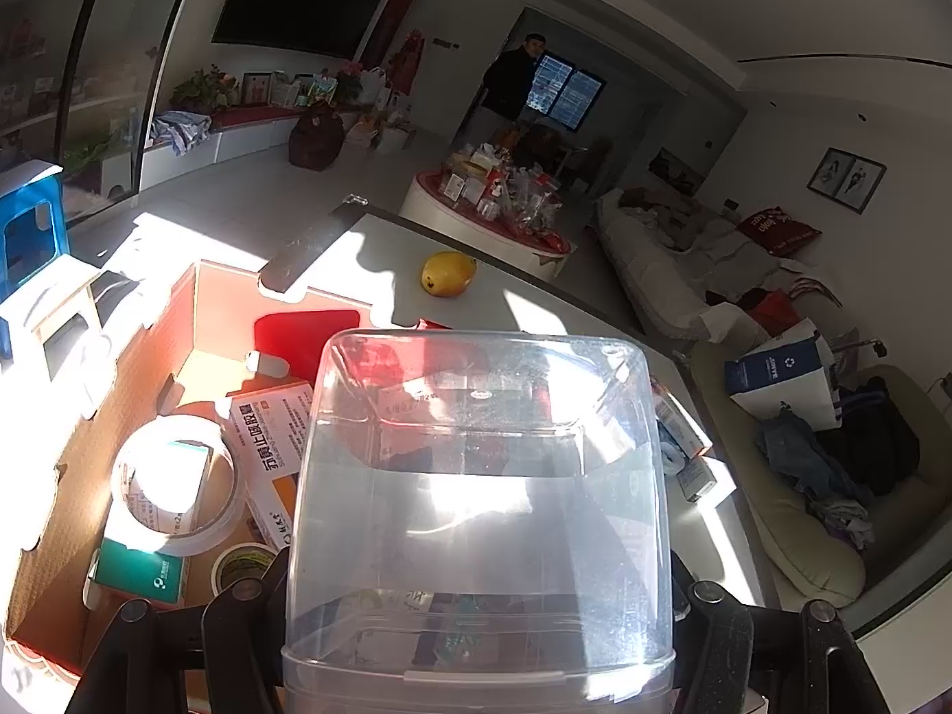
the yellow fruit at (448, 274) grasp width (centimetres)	6
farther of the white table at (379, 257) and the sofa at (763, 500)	sofa
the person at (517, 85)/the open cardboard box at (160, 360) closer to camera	open cardboard box
